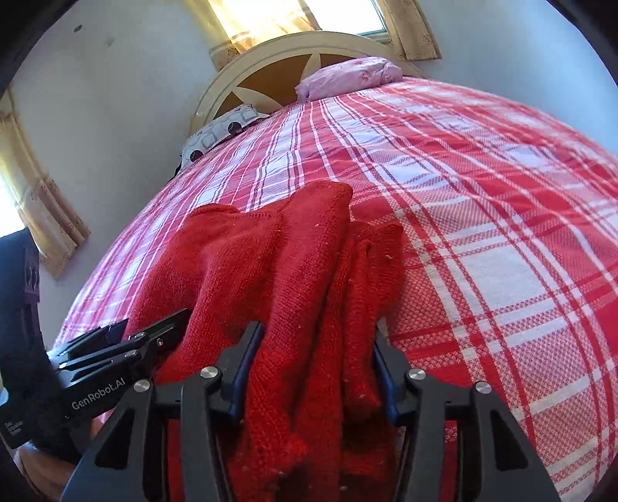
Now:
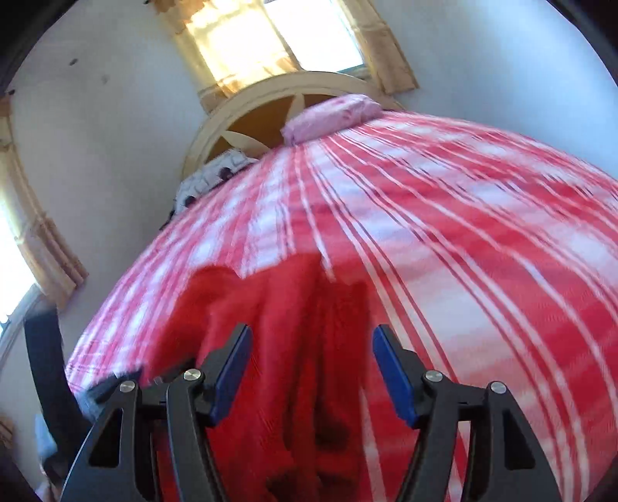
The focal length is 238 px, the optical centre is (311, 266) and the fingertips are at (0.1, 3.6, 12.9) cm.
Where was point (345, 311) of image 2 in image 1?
[377, 259]
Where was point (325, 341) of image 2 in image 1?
[353, 293]
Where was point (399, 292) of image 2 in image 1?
[437, 244]
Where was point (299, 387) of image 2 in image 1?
[317, 355]
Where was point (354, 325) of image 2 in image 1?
[388, 276]
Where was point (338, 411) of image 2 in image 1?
[363, 386]
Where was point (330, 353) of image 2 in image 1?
[359, 308]
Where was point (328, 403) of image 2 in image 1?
[353, 375]
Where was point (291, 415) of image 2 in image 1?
[305, 390]
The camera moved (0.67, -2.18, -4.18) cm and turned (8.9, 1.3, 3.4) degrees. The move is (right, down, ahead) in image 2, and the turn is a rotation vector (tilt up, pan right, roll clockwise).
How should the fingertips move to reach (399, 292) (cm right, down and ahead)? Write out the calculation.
Match in image 1: (437, 244)
Lens distortion: too large to triangulate
Estimated depth ≈ 19.0 cm
Right of the camera ≈ 7.4 cm
Down from the camera ≈ 2.2 cm
From the fingertips = (right, down, depth) - fingertips = (7.4, 2.2, 19.0) - (0.1, 3.6, 12.9) = (7.3, -1.4, 6.1) cm
Would closing now pinch that exact spot? no
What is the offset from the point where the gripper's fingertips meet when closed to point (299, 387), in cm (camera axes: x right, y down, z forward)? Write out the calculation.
Match in image 1: (317, 355)
Lens distortion: too large to triangulate
Estimated depth ≈ 12.9 cm
Right of the camera ≈ -0.7 cm
Down from the camera ≈ 7.3 cm
From the fingertips = (right, down, depth) - fingertips = (-0.7, 7.3, 12.9) - (0.1, 3.6, 12.9) = (-0.8, 3.7, 0.0) cm
Would closing now pinch that exact spot? no
